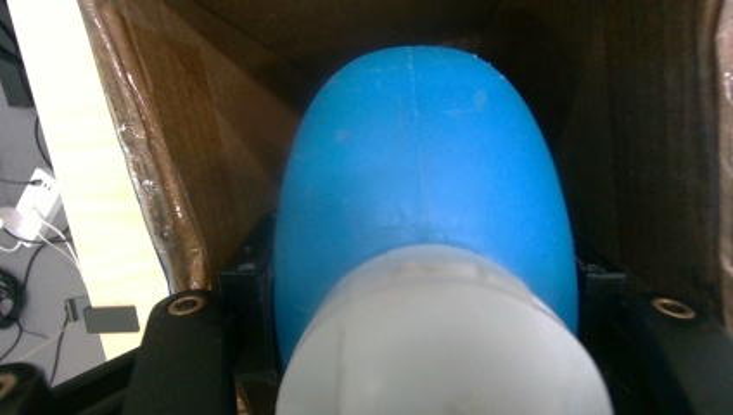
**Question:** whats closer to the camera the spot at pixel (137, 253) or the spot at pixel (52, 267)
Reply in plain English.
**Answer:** The nearer one is the spot at pixel (137, 253).

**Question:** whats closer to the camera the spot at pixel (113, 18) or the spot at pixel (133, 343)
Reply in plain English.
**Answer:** The nearer one is the spot at pixel (113, 18).

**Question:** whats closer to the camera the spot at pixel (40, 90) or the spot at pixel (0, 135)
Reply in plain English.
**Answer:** The nearer one is the spot at pixel (40, 90).

